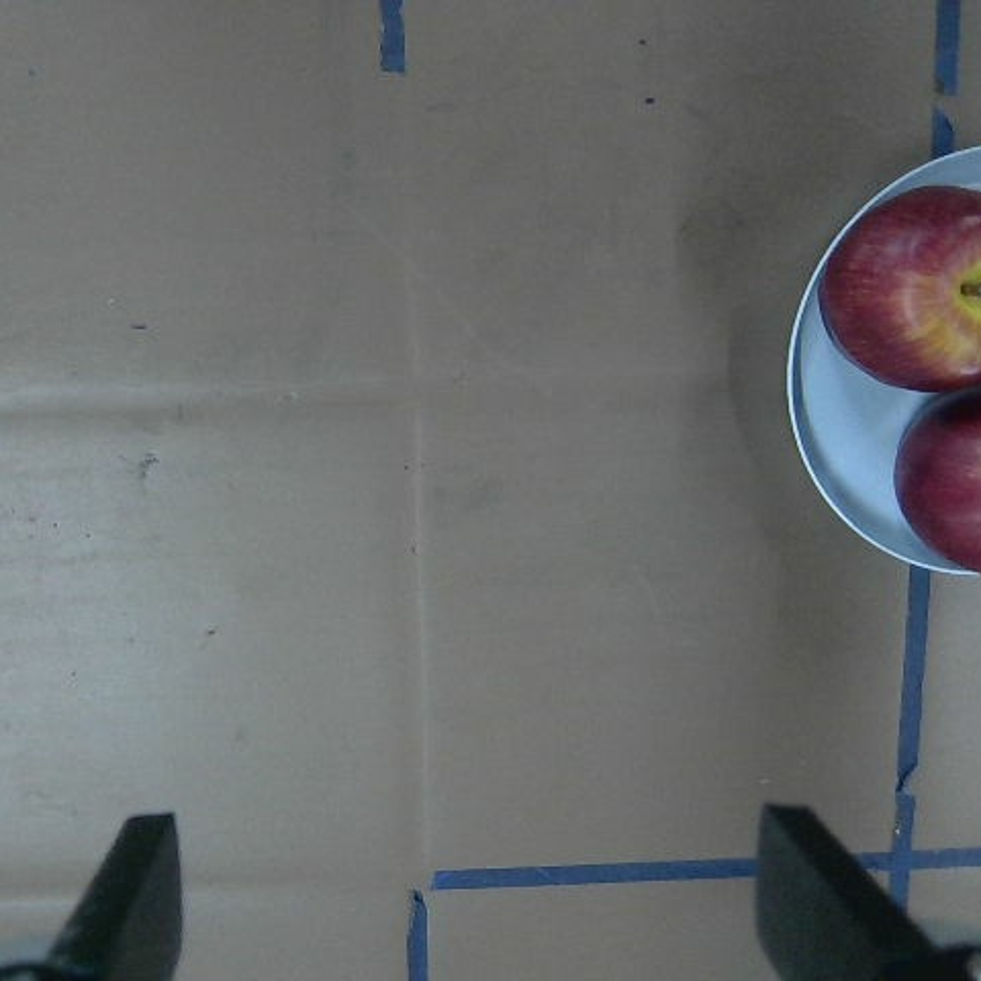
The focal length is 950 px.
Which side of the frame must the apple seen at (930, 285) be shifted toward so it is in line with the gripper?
Left
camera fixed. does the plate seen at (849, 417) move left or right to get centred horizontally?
Left
